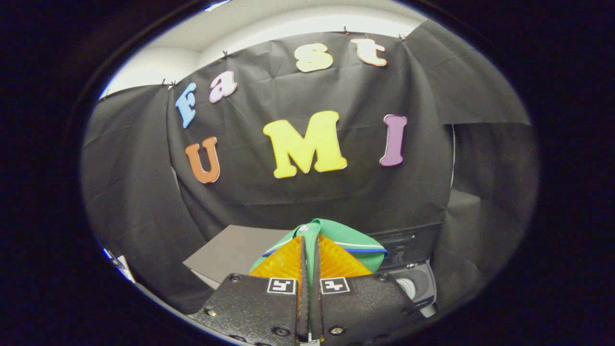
(1) Need the camera-distance difference: point (397, 94) minus the flat grey panel at pixel (230, 250). Answer in inches.
Solution: 6.8
(2) Tell me how far into the scene point (320, 174) sits, measured from the camera. Answer in inches.
Solution: 30.6
(3) I need the actual distance from point (281, 294) to the flat grey panel at pixel (230, 250), not the on-screen one. Answer in inches.
Solution: 19.3
(4) i need the depth for point (331, 189)
Answer in inches.
Solution: 31.7
(5) Tell me which of the washing machine at pixel (412, 269) and point (206, 120) sits nearer to the lens.
Solution: washing machine at pixel (412, 269)
(6) Out of point (379, 184) and point (281, 294), which is closer in?
Solution: point (281, 294)
(7) Give me the depth of point (307, 83). Answer in inches.
Solution: 24.7
